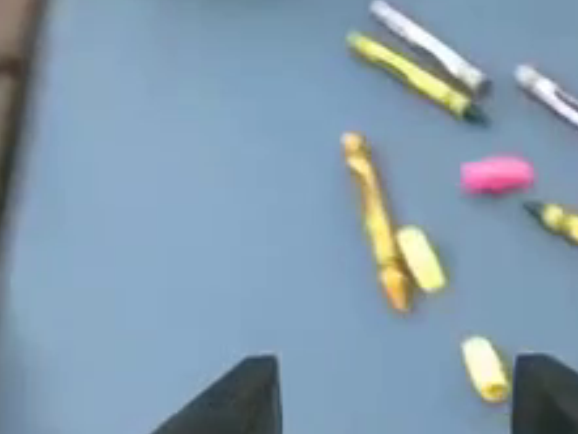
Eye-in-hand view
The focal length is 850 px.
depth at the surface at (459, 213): 13.6 inches
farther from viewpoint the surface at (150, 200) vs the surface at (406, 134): the surface at (150, 200)
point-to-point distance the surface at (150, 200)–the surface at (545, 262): 8.1 inches
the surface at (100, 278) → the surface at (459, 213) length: 7.2 inches
